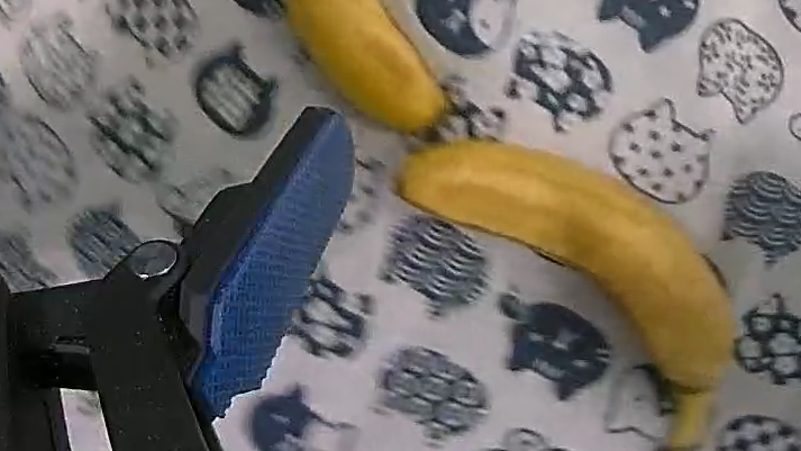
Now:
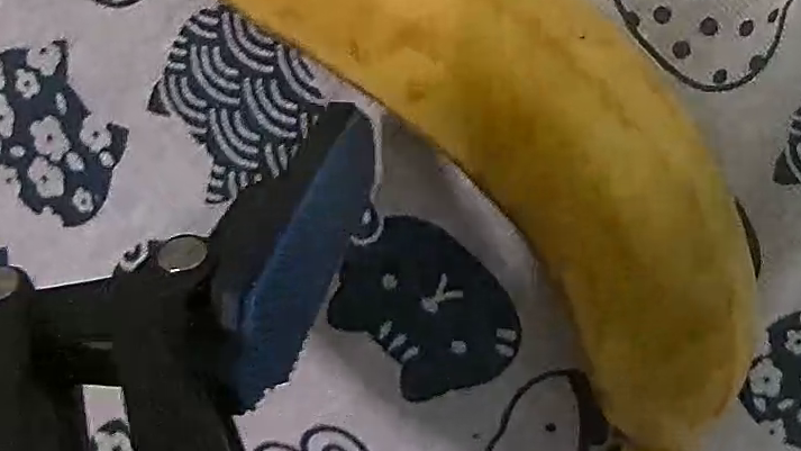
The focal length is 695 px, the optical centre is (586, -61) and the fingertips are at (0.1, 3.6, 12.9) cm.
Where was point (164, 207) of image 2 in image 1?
[404, 330]
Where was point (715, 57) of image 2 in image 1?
[675, 187]
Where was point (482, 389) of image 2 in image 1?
[597, 384]
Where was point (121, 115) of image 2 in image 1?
[366, 288]
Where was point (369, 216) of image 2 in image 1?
[518, 306]
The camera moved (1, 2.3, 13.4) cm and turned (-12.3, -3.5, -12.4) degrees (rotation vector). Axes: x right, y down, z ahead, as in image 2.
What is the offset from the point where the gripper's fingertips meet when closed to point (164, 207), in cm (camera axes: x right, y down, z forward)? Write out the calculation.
In image 1: (404, 330)
Lens distortion: too large to triangulate
Depth by eye ≈ 11.6 cm
Right of the camera ≈ -8.7 cm
Down from the camera ≈ 5.5 cm
Offset = (right, down, depth) - fingertips = (-8.7, 5.5, 11.6) - (0.1, 3.6, 12.9) = (-8.8, 1.9, -1.3) cm
Between the fingers? no
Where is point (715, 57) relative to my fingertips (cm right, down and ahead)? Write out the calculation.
In image 1: (675, 187)
Lens distortion: too large to triangulate
Depth by eye ≈ 13.6 cm
Right of the camera = (x - centre x) × depth / focal length = (715 - 586) × 13.6 / 695 = 2.5 cm
Down from the camera = (y - centre y) × depth / focal length = (57 - (-61)) × 13.6 / 695 = 2.3 cm
Offset = (right, down, depth) - fingertips = (2.5, 2.3, 13.6) - (0.1, 3.6, 12.9) = (2.4, -1.3, 0.7) cm
Between the fingers? maybe
